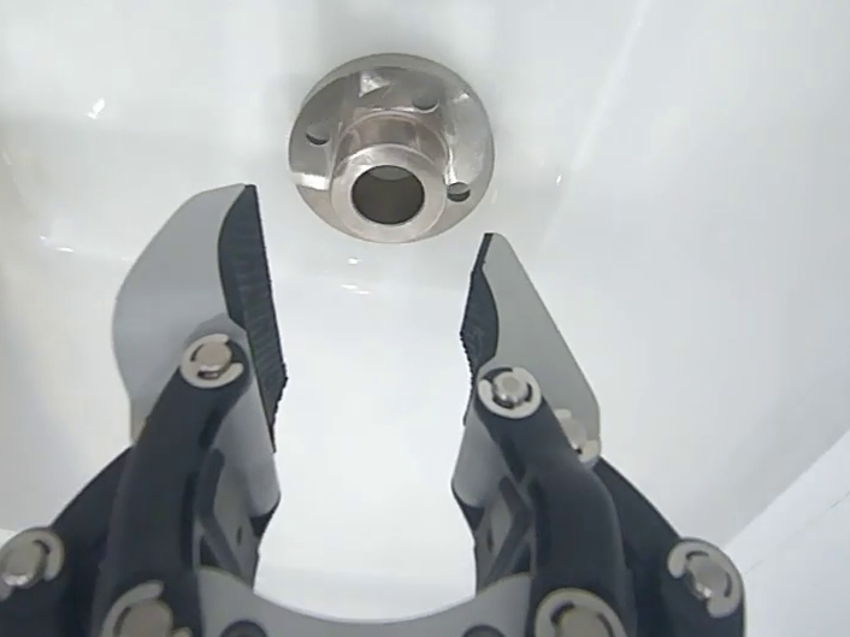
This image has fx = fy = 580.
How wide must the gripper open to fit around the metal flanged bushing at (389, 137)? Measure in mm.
About 55 millimetres

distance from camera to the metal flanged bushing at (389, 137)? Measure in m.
About 0.140 metres

